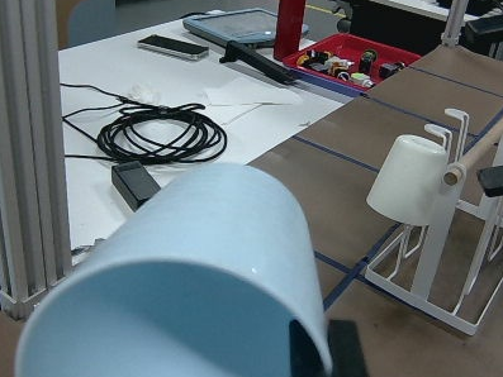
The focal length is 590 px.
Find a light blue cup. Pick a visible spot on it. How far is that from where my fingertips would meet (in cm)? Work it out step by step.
Where the fingertips would meet: pixel (331, 355), depth ≈ 16.0 cm
Light blue cup: pixel (174, 314), depth ≈ 19.3 cm
Ahead = object depth - fingertip depth = 19.3 - 16.0 = 3.3 cm
Right of the fingertips ≈ -4.9 cm
Down from the fingertips ≈ -0.2 cm
Straight-line distance = sqrt(ahead^2 + right^2 + down^2) = sqrt(3.3^2 + (-4.9)^2 + (-0.2)^2) = 5.9 cm
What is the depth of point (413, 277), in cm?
67.7
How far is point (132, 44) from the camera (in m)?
1.43
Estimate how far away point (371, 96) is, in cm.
112.8
